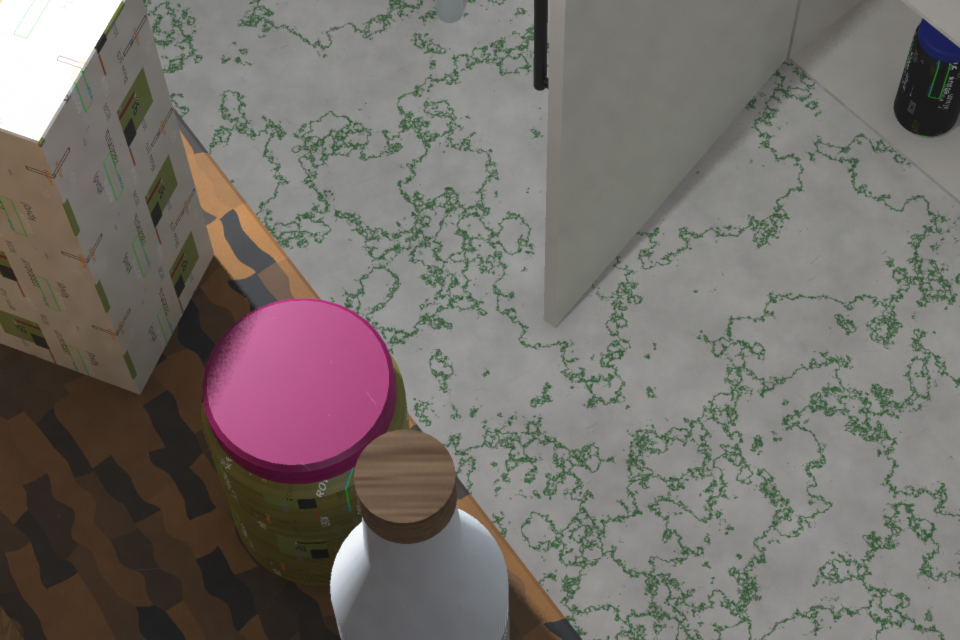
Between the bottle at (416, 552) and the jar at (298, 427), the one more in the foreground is the bottle.
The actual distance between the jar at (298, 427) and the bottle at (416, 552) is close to thirteen centimetres.
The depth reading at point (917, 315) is one hundred ninety-three centimetres.
